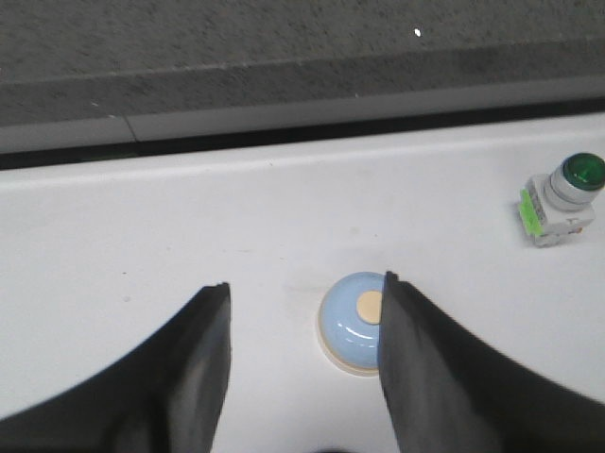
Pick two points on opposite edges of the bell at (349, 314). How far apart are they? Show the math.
Actual span ≈ 5.8 cm
Edges: (346, 370), (352, 274)
Span in pixels = √((352 − 346)² + (370 − 274)²) = 96 px
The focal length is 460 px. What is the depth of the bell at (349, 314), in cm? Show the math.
Depth = focal length × actual span / span in pixels = 460 × 5.8 / 96 = 27.8 cm
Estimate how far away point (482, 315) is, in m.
0.309
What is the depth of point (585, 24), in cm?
30.6
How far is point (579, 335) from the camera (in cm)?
30.2
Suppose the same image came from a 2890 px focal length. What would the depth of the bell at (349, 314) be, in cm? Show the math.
Depth = focal length × actual span / span in pixels = 2890 × 5.8 / 96 = 174.6 cm
